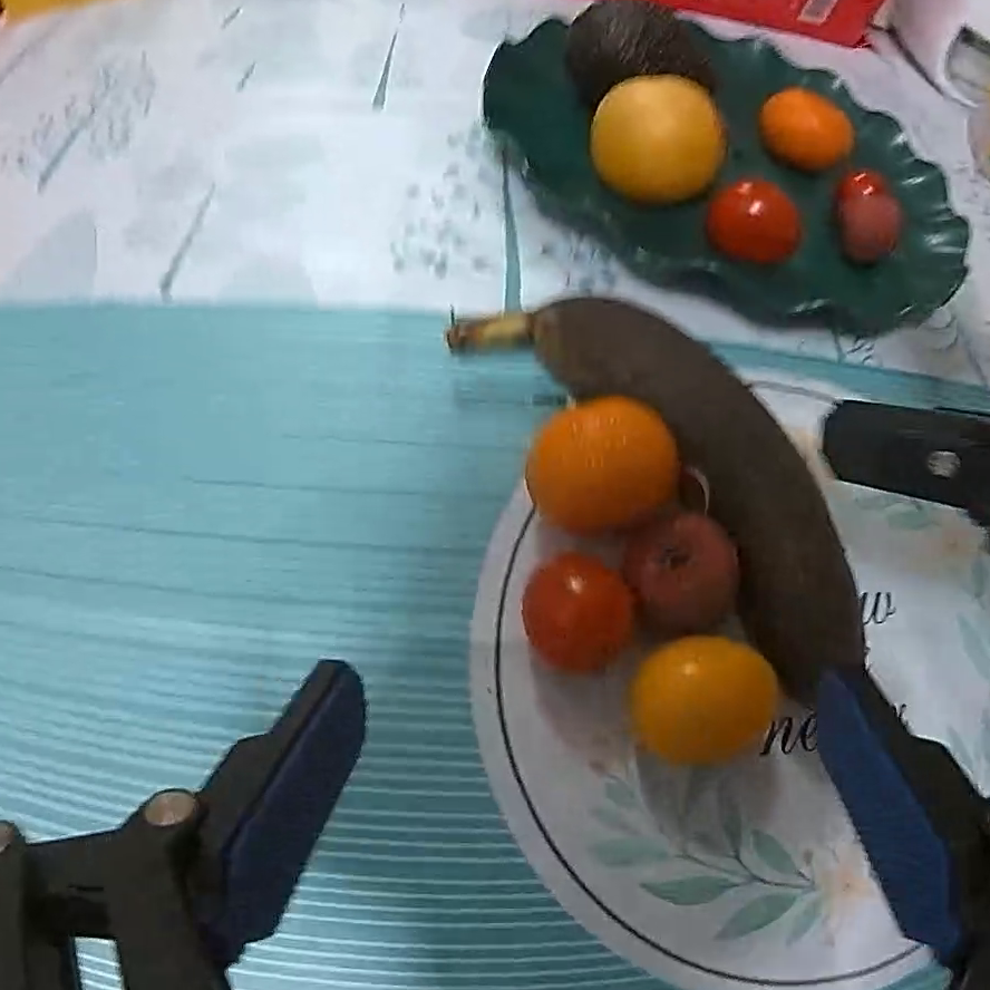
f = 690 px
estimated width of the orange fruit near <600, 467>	1.5 inches
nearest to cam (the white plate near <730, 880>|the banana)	the white plate
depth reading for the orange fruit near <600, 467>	6.5 inches
